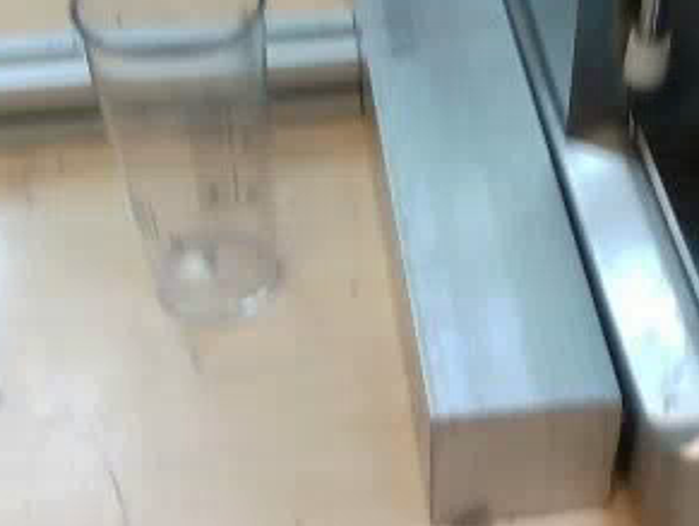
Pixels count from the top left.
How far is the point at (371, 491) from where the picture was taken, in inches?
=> Around 16.6 in.
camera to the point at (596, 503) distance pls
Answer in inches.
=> Around 16.1 in.
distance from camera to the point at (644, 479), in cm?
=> Around 38.2 cm.
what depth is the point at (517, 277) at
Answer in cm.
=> Around 40.8 cm.
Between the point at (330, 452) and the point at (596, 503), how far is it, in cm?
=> Around 8.0 cm.
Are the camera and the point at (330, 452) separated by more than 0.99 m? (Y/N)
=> N.
